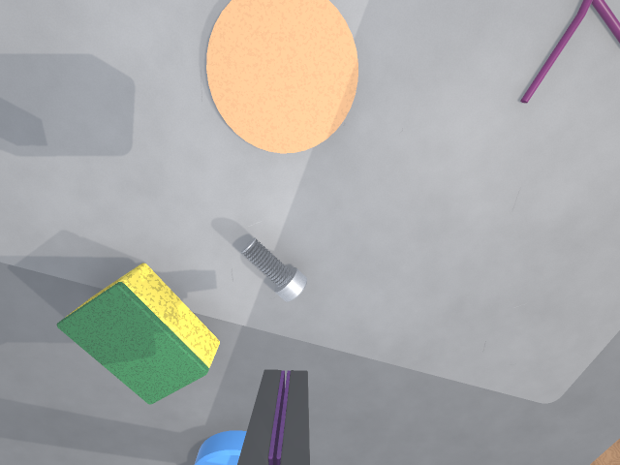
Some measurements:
- Determine the additional camera distance of point (315, 442) over the sponge at pixel (143, 335). (in inches) Leave out the unit.
= 3.9
- Determine the additional camera distance of the bolt at pixel (276, 270) over the coaster at pixel (282, 72). (in inches) Leave out the unit.
= 1.3
- From the bolt at pixel (276, 270), how far is the coaster at pixel (282, 72) in inches? Leave out the unit.
= 5.3
- Please give distance of point (118, 314) from the sponge at pixel (143, 335). (in inches) Leave out the unit.
= 0.9
- the depth at point (149, 50) in inches? Leave out the unit.
= 6.7
- What's the distance from my viewpoint to point (535, 16) in inches? Leave out the unit.
= 6.6
- how far apart point (535, 16) and point (48, 78)
(in inches) Leave out the unit.
= 12.1
- How far into the scene is point (48, 78), counting from the camera in inches? Leave out the unit.
= 6.9
